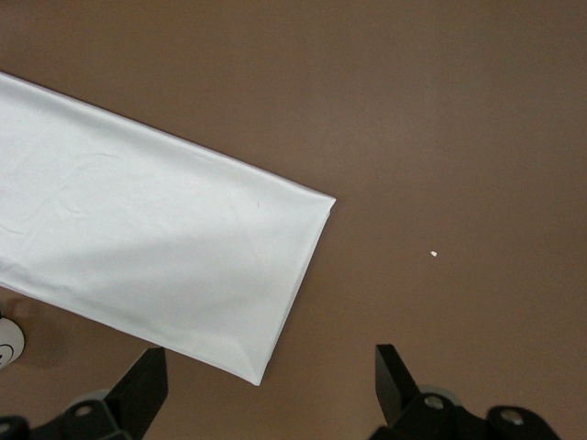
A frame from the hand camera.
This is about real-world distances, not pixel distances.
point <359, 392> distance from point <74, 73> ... 72.6 centimetres
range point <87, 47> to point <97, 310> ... 44.2 centimetres
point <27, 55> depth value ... 57.8 centimetres
